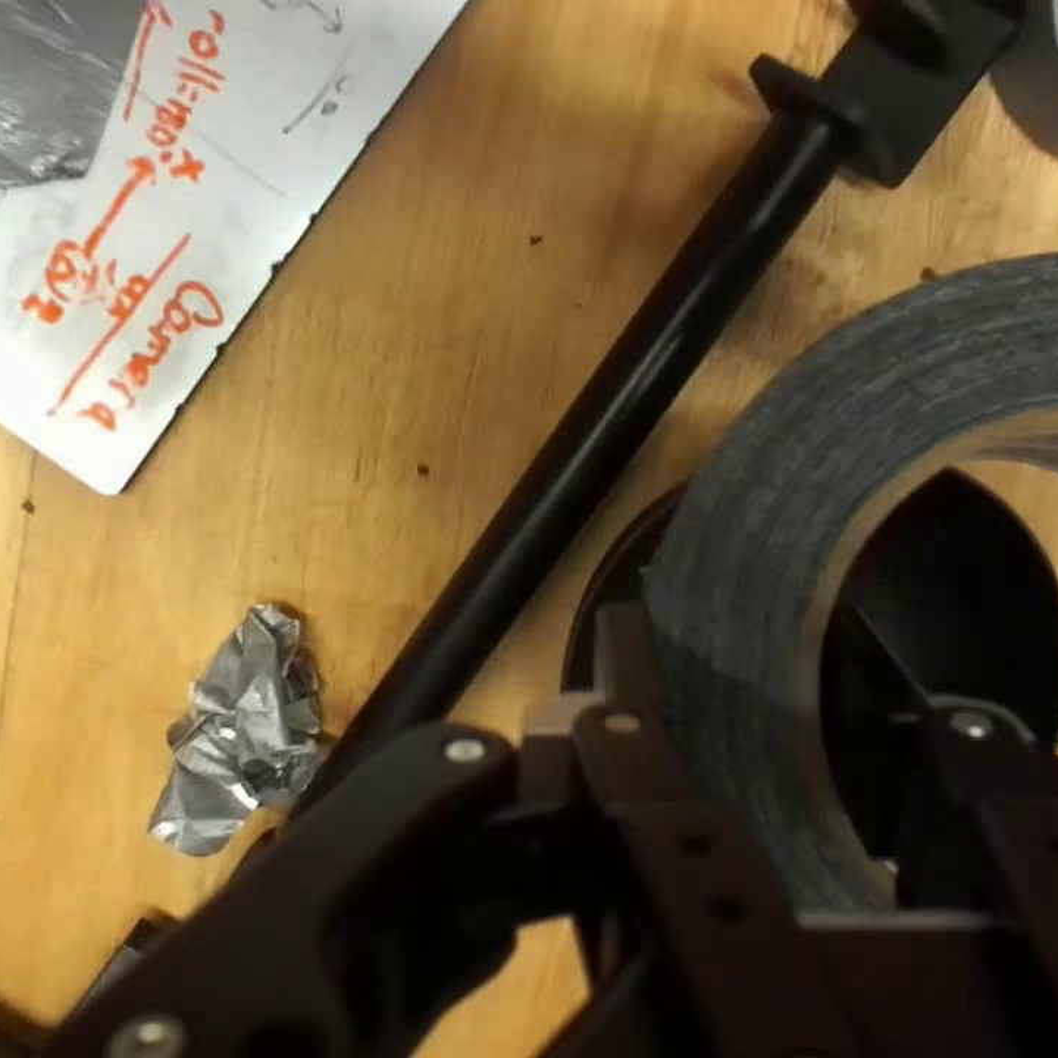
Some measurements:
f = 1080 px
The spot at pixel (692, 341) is four centimetres above the tabletop.
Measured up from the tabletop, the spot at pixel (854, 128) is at four centimetres.
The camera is forty centimetres above the tabletop.
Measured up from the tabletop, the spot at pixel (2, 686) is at zero centimetres.
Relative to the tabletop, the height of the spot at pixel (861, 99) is three centimetres.
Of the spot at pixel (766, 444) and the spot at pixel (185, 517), the spot at pixel (185, 517) is lower.
